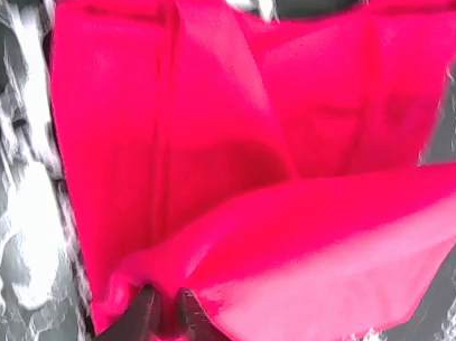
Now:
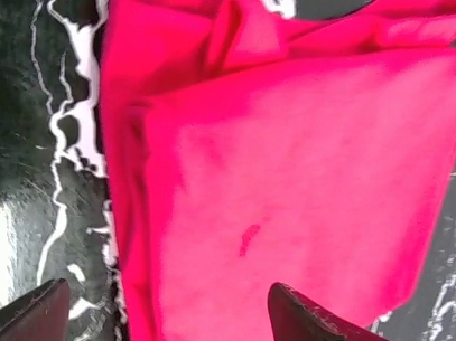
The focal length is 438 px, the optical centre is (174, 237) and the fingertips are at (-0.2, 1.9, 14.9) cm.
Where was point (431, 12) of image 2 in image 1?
[444, 8]
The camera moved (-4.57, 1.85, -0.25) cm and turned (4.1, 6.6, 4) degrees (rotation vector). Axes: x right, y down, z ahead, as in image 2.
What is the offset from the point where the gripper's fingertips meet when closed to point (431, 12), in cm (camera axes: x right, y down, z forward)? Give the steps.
Same point in image 1: (444, 8)
Lens distortion: small
Without the rotation = (444, 8) rotated by (-4.1, -6.6, -4) degrees = (357, 43)
Parallax in x = 357 - 431 = -74 px
Pixels from centre = 357 - 174 = 183 px
Depth = (focal length * move right - pixels from centre * move ahead) / parallax = (438 * (-4.57) - 183 * (-0.25)) / (-74) = (-2001.66 - (-45.75)) / (-74) = -1955.91 / (-74) = 26.4 cm
Right of the camera ~ 15.8 cm
Down from the camera ~ -13.8 cm
Offset = (right, down, depth) - fingertips = (15.8, -13.8, 26.4) - (-0.2, 1.9, 14.9) = (16.0, -15.7, 11.5) cm
Between the fingers? no
